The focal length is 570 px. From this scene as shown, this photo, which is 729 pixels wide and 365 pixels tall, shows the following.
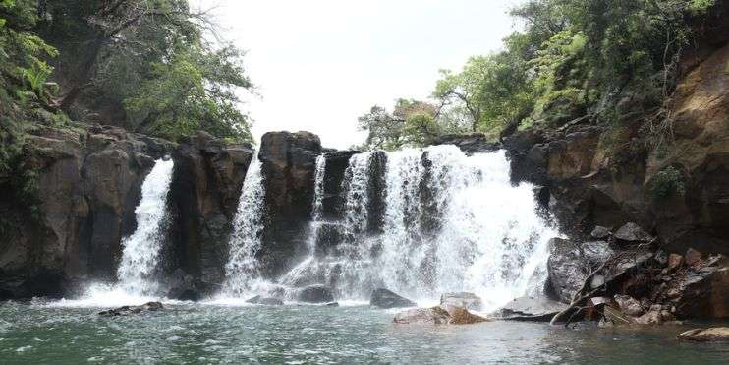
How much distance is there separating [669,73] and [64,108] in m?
28.2

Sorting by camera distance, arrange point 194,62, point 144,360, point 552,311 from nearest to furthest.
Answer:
point 144,360, point 552,311, point 194,62

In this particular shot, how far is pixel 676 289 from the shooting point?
1491cm

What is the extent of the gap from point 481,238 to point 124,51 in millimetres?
23090

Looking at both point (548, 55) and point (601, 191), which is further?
point (548, 55)

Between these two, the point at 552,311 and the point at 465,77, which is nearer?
the point at 552,311

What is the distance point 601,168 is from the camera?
19.4m

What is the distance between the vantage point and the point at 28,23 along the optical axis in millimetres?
22203

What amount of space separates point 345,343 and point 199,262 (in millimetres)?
15856

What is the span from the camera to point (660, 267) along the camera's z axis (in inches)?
636

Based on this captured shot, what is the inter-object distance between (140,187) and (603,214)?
791 inches

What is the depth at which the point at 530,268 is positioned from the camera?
19719 mm

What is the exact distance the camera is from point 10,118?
21.1 metres

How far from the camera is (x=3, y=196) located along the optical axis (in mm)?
23312

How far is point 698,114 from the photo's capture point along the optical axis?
51.2 feet

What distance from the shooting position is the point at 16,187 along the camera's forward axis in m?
22.8

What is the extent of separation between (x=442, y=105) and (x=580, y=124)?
21364mm

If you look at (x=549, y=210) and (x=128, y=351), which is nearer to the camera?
(x=128, y=351)

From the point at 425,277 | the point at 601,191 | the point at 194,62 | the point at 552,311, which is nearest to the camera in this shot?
the point at 552,311

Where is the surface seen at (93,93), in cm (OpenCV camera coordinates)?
(-1659, -542, 3478)

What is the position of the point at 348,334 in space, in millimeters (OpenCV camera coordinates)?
(-370, 3474, 12945)

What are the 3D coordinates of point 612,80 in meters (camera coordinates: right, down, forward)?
(8.14, -3.35, 18.62)

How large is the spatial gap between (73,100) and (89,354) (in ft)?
78.7
